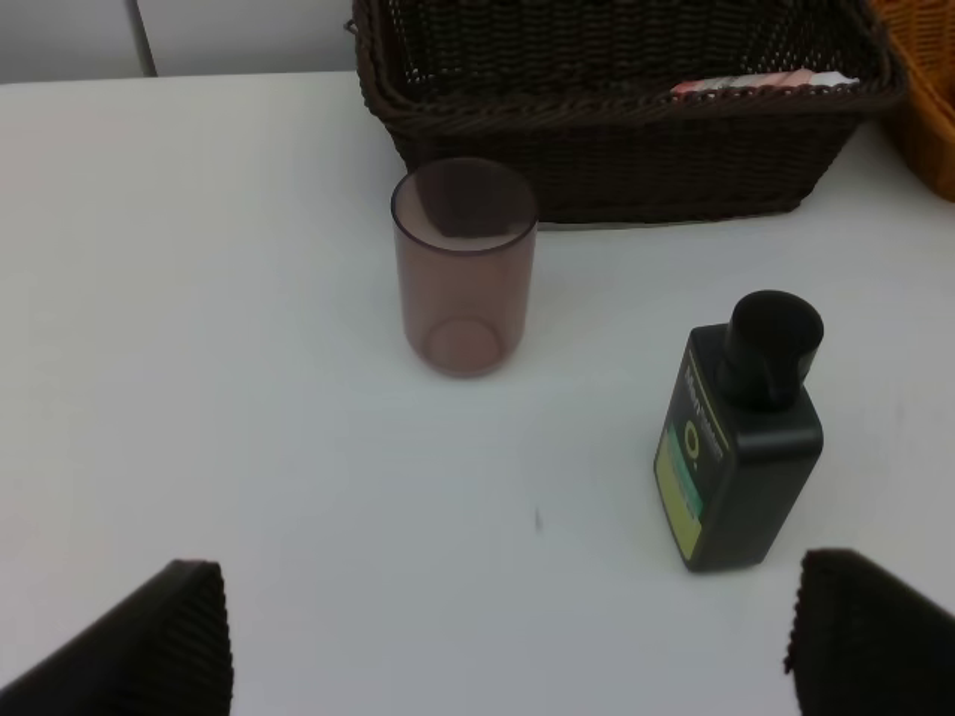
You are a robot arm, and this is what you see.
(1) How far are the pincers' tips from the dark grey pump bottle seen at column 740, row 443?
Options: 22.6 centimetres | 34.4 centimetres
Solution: 22.6 centimetres
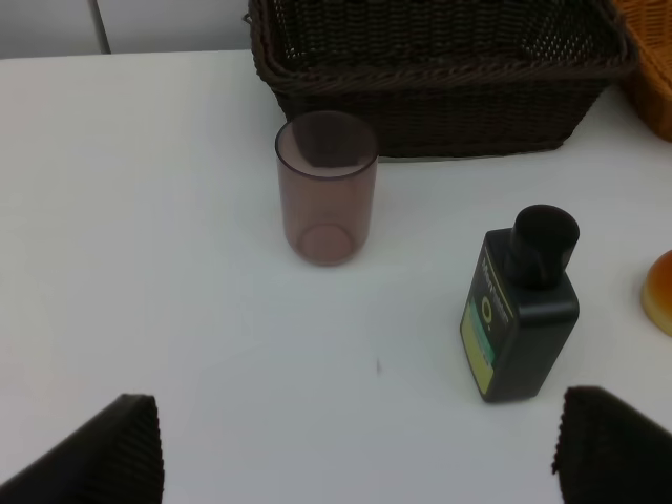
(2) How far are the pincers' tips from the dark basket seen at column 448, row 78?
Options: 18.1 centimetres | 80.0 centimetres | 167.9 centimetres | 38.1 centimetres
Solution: 38.1 centimetres
